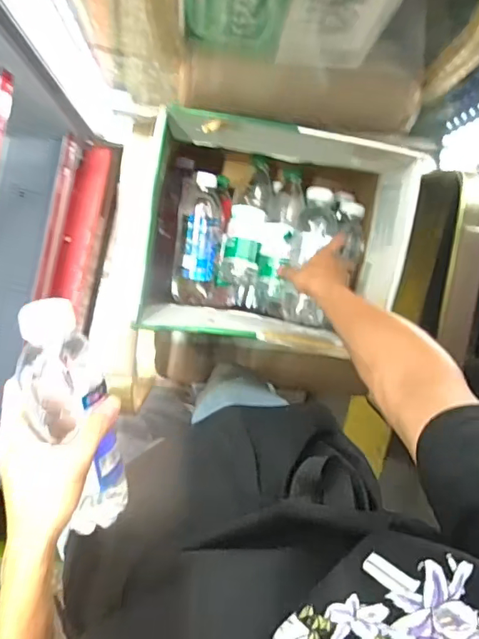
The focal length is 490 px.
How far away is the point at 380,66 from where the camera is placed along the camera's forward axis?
40.78 inches

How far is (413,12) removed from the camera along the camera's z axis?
1026 millimetres

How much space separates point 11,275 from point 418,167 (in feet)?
3.048

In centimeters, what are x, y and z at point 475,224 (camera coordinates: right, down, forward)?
(39.6, -16.0, 83.0)

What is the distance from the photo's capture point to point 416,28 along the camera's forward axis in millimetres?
1034

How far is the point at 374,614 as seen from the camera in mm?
232

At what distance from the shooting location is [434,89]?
1.015 m

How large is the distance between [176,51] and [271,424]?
2.345ft

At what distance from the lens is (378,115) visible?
3.593 feet

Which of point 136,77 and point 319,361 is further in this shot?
point 136,77

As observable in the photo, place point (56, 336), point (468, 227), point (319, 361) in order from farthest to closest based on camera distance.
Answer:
point (319, 361), point (468, 227), point (56, 336)

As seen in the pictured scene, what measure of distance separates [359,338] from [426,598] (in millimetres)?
306

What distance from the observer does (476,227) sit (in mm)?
829

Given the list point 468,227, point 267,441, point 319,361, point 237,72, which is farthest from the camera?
point 319,361

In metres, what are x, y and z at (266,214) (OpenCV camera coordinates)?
(0.046, -0.181, 0.857)

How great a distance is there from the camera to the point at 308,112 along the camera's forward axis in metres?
1.144

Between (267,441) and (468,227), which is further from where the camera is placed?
(468,227)

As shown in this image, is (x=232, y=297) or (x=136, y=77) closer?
(x=232, y=297)

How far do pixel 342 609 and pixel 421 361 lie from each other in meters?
0.238

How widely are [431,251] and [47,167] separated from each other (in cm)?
86.9

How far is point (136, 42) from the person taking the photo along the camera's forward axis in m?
1.432

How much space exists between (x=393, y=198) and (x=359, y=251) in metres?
0.142

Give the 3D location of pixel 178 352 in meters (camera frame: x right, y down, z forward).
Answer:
(-0.127, 0.070, 1.031)
